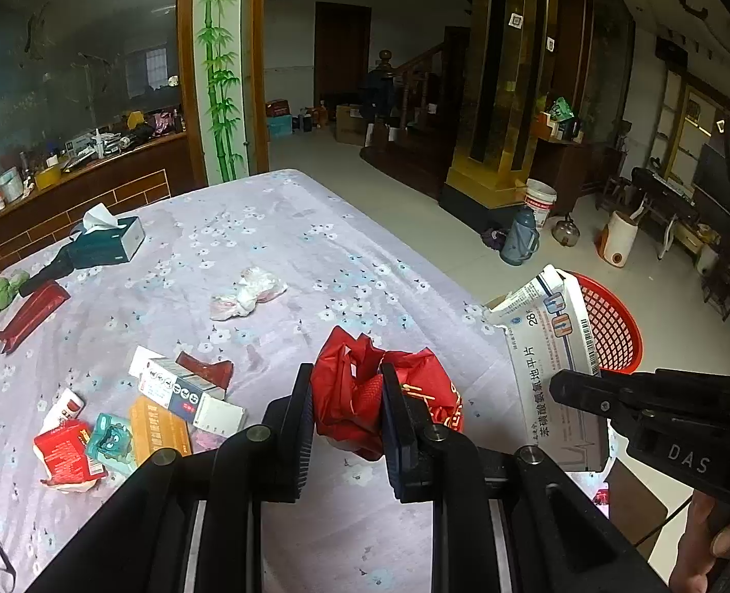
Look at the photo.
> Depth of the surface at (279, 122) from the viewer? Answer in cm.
376.6 centimeters
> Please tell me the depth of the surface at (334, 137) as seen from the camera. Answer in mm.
3778 millimeters
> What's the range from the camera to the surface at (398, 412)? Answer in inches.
3.6 inches
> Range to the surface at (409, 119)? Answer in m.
3.158 meters
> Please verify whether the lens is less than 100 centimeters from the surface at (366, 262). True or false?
true
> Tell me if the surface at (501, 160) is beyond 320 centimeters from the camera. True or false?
false
